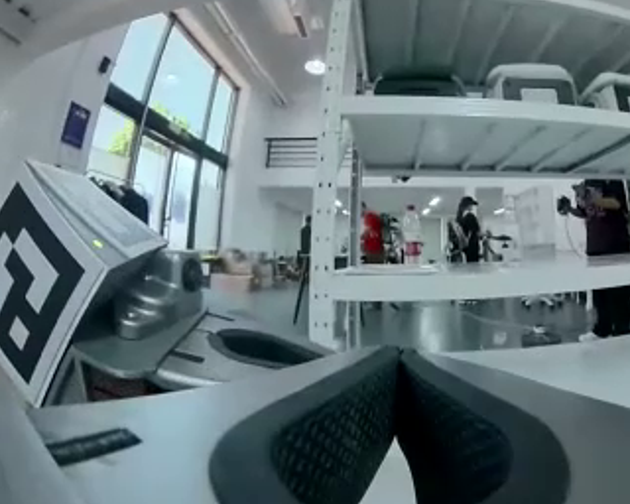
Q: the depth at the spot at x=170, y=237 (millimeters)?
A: About 5083 mm.
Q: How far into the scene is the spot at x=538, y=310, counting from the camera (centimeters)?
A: About 320 cm.
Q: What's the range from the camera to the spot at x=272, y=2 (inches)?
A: About 161 in.
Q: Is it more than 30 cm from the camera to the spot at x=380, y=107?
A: Yep.
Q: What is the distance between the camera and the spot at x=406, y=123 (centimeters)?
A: About 68 cm.
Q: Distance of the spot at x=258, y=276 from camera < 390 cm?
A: Nope.
